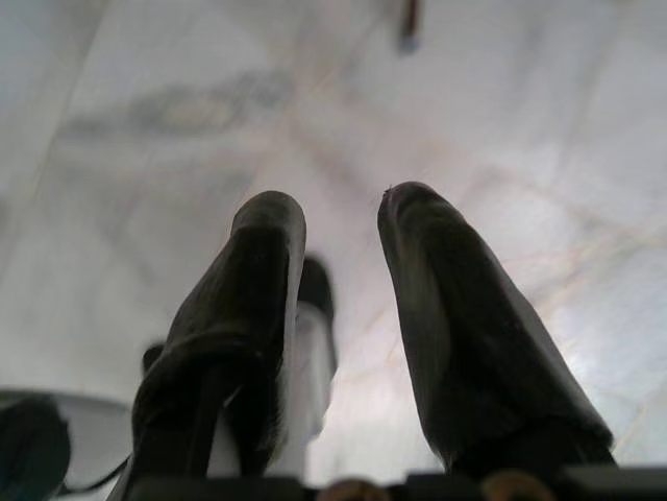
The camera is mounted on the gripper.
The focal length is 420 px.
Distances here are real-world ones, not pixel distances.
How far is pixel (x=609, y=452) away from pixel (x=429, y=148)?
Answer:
Roughly 0.557 meters
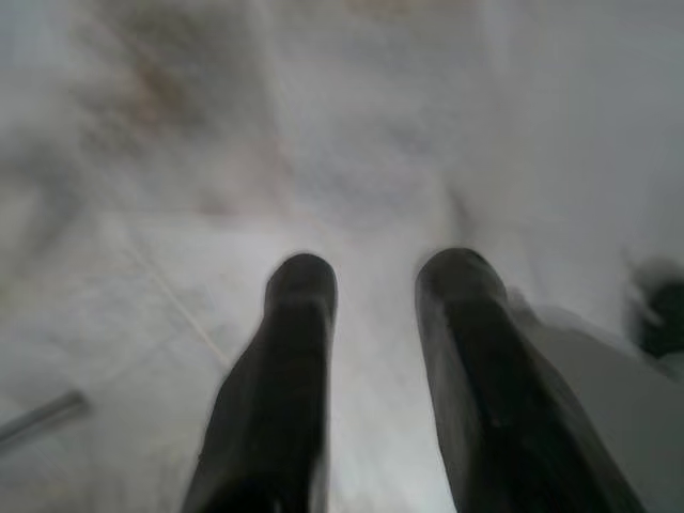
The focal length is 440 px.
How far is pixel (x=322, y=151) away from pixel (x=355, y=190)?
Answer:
Roughly 0.073 meters
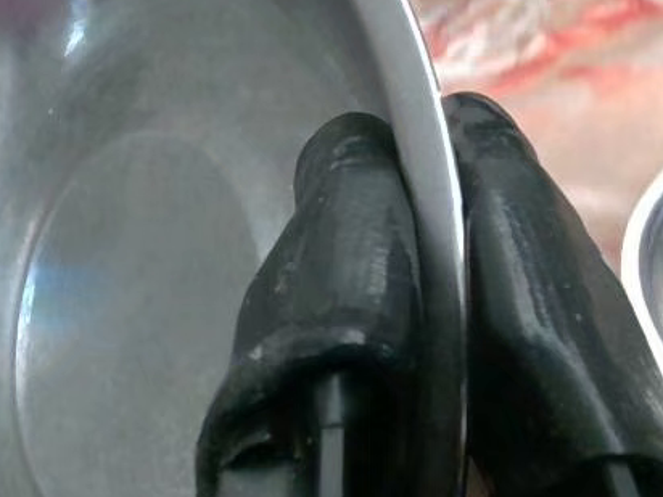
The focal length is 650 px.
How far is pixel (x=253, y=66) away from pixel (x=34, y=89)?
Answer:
Roughly 0.081 meters
